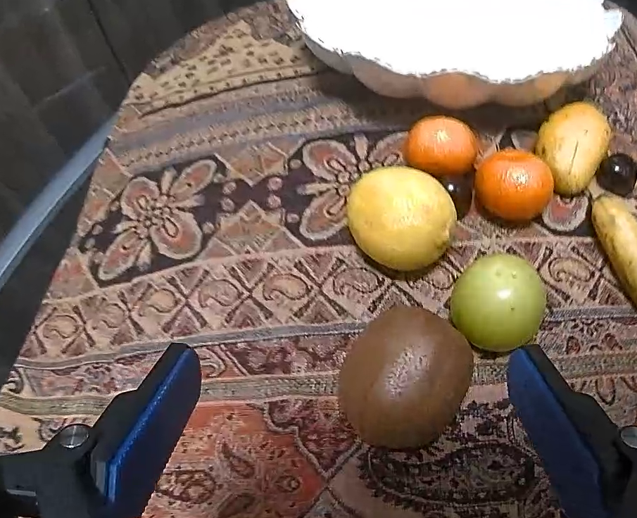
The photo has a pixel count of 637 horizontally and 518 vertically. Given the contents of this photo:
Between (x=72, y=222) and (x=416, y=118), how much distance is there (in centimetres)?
41.7

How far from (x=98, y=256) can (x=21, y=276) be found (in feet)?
0.804

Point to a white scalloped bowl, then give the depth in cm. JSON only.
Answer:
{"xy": [452, 22], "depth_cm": 36.2}

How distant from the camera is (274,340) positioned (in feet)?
0.772

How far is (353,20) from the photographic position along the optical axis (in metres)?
0.352

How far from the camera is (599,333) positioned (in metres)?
0.199

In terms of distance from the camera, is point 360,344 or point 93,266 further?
point 93,266

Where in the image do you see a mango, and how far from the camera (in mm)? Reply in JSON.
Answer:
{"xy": [571, 148], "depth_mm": 236}

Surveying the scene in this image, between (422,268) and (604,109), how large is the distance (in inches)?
8.52

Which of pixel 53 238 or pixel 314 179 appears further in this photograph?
pixel 53 238

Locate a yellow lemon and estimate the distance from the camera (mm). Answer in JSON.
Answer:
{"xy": [400, 217], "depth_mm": 210}

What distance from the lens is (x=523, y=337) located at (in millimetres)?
189

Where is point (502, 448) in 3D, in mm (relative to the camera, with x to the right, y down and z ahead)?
(86, 92, 180)

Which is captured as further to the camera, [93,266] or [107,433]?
[93,266]

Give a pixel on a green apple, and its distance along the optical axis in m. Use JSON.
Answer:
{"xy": [498, 301], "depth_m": 0.185}

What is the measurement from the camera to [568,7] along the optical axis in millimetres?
305

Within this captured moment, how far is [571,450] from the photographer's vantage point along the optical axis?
0.070 meters

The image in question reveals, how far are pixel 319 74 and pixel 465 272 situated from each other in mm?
239

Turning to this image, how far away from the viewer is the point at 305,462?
19.7 centimetres

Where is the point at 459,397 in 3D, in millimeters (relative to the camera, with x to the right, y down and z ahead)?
(61, 62, 177)

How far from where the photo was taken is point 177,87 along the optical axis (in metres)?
0.387

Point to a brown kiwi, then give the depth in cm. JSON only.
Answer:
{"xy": [404, 377], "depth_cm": 16.9}
